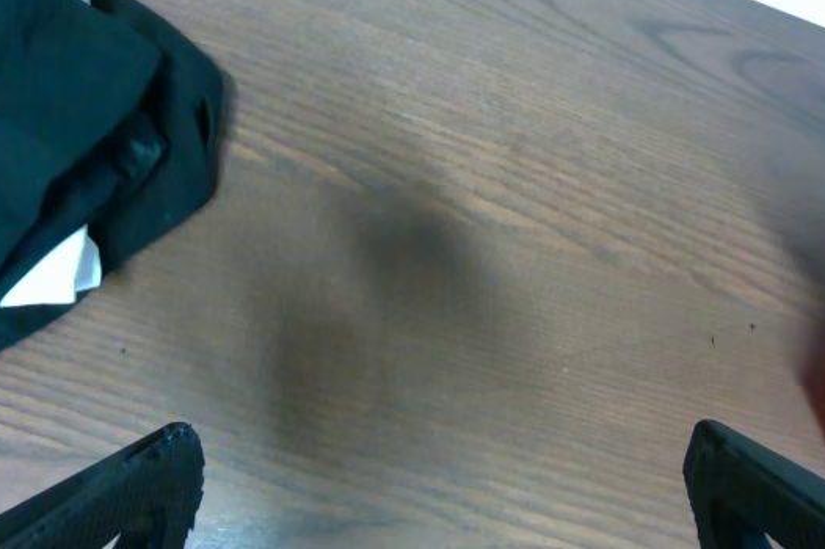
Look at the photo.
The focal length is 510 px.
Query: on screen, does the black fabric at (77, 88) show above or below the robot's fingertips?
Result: above
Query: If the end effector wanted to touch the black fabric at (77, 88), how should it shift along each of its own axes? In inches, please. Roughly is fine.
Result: left 6 inches; up 2 inches; forward 6 inches
